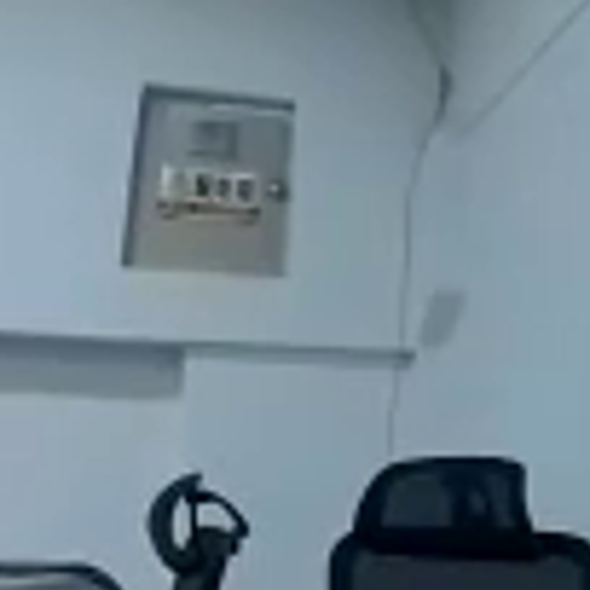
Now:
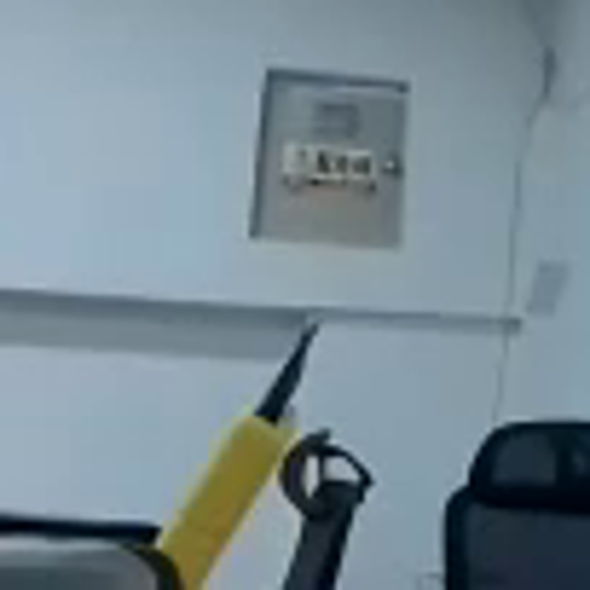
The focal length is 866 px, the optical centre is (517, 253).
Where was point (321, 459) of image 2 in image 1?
[192, 506]
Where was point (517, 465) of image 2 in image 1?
[409, 506]
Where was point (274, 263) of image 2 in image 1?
[149, 293]
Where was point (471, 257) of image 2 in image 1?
[360, 286]
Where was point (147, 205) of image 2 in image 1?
[13, 231]
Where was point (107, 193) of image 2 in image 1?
out of view
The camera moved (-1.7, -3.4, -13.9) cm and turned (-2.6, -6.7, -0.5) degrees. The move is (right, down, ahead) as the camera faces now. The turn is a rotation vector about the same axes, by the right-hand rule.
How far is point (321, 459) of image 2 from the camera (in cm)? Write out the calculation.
In image 1: (192, 506)
Lens distortion: too large to triangulate
Estimated depth: about 181.9 cm
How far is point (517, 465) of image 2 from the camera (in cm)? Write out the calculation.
In image 1: (409, 506)
Lens distortion: too large to triangulate
Estimated depth: about 169.7 cm
